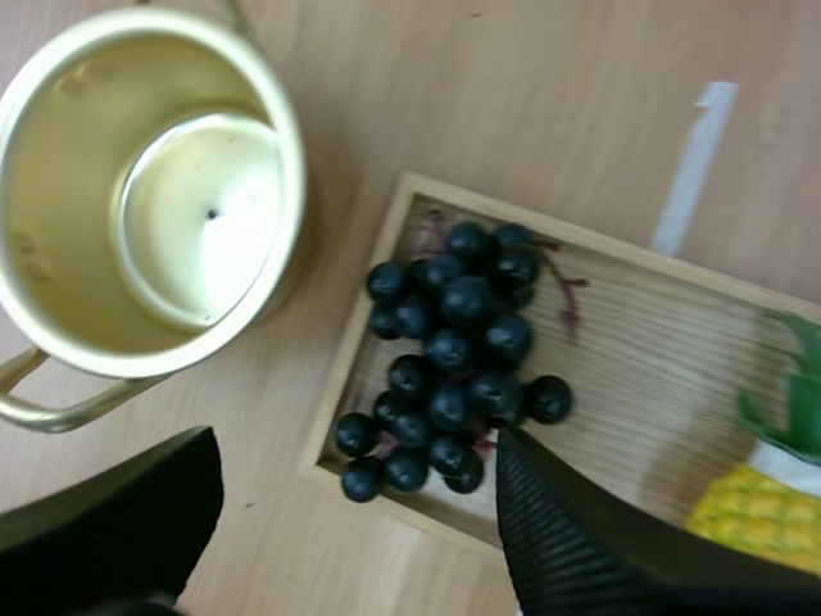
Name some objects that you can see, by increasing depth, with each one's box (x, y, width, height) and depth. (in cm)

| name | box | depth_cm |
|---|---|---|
| yellow toy pineapple | [688, 312, 133, 263] | 18.1 |
| black grape bunch | [335, 222, 238, 281] | 20.7 |
| wooden tray | [303, 175, 518, 381] | 23.4 |
| gold metal pot | [0, 6, 305, 426] | 29.0 |

